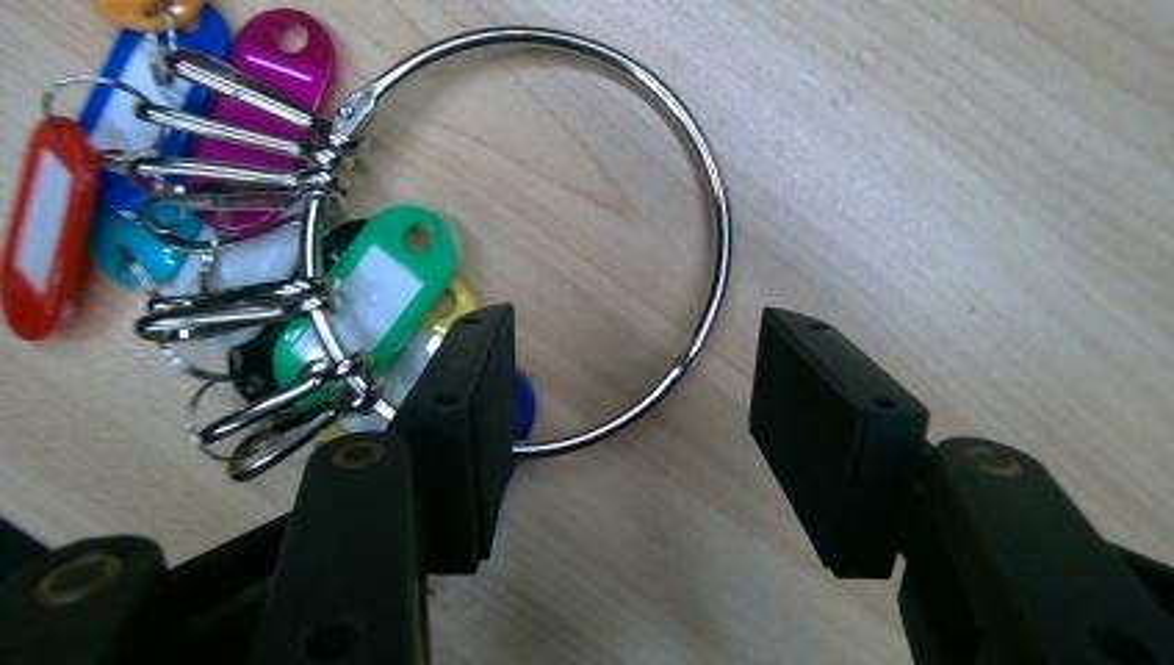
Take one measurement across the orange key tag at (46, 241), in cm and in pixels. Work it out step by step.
True size ≈ 4.6 cm
Edge pixels: (27, 339), (71, 121)
Size in pixels = √((71 - 27)² + (339 - 121)²) = 222 px
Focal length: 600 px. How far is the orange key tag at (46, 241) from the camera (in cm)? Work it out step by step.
Depth = focal length × true size / size in pixels = 600 × 4.6 / 222 = 12.4 cm
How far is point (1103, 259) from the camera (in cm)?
13.4
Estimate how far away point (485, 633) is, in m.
0.134
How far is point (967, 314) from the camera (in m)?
0.134
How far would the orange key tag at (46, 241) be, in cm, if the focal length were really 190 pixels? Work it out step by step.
Depth = focal length × true size / size in pixels = 190 × 4.6 / 222 = 3.9 cm
